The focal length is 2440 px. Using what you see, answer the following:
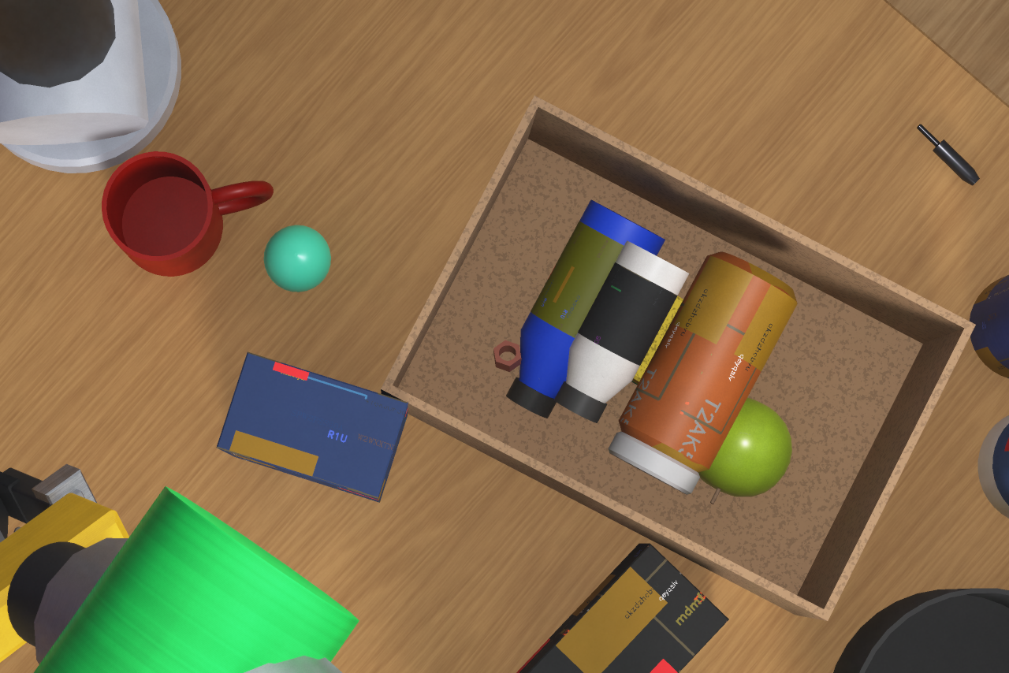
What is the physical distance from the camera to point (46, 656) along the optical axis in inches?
44.16

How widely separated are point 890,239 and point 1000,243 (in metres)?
0.073

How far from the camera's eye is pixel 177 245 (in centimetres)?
157.1

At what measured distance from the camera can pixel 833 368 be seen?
62.36 inches

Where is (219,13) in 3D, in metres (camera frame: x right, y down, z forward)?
(-0.186, -0.211, 1.589)

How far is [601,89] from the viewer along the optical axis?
1.596 m

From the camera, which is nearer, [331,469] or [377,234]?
[331,469]

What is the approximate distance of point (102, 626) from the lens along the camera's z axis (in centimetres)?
109.2

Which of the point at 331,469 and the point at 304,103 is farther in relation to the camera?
the point at 304,103

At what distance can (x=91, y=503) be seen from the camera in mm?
1259

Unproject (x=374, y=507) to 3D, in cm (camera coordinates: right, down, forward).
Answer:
(-8.3, 11.0, 156.7)

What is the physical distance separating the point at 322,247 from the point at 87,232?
15.7 cm

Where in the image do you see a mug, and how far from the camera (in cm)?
[171,211], 157.3 cm

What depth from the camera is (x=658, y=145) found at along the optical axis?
1.594 metres

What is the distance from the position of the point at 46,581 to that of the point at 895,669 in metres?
0.617

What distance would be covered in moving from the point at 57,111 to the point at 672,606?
1.559 ft

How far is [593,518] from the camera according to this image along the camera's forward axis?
157.2cm

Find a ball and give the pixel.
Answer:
(297,258)
